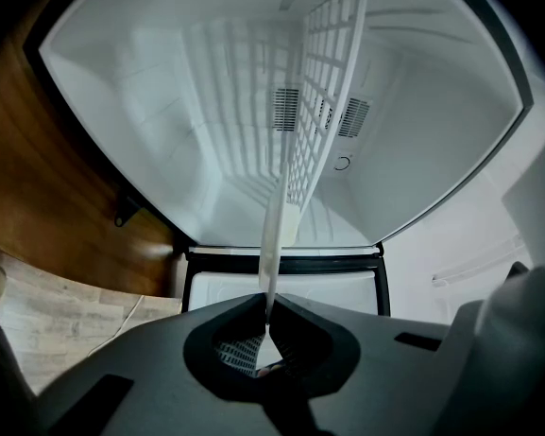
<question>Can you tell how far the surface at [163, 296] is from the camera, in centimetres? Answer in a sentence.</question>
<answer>The camera is separated from the surface at [163, 296] by 20.7 cm.</answer>
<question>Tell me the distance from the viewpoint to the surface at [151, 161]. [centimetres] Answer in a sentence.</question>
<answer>In camera coordinates, the surface at [151, 161] has a depth of 14.2 cm.</answer>
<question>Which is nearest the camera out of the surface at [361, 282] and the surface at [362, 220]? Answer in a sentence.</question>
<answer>Depth-wise, of the surface at [361, 282] and the surface at [362, 220], the nearer is the surface at [361, 282].</answer>
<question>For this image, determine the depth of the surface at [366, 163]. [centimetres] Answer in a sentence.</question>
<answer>Relative to the camera, the surface at [366, 163] sits at a depth of 30.9 cm.</answer>
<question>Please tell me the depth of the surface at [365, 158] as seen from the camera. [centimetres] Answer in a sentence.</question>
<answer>From where the picture was taken, the surface at [365, 158] is about 31.3 cm away.</answer>
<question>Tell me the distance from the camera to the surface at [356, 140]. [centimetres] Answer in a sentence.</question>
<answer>The range from the camera to the surface at [356, 140] is 30.0 cm.</answer>
